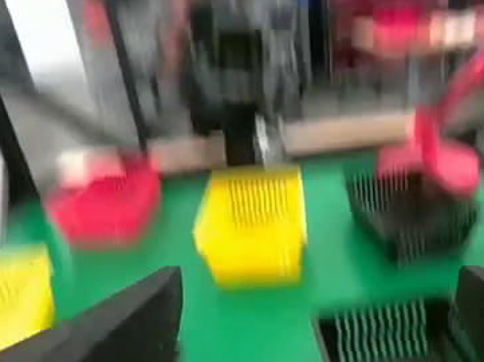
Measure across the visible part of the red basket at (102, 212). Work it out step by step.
Actual size ≈ 14.6 cm
Edge pixels: (63, 231), (160, 185)
Apparent size = √((160 − 63)² + (231 − 185)²) = 107 px
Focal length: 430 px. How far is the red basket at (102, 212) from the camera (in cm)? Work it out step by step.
Depth = focal length × actual size / apparent size = 430 × 14.6 / 107 = 58.7 cm
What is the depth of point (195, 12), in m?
0.518
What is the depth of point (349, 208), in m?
0.571
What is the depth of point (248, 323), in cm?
39.9
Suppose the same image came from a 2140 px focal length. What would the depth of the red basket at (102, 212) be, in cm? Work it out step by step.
Depth = focal length × actual size / apparent size = 2140 × 14.6 / 107 = 292.0 cm
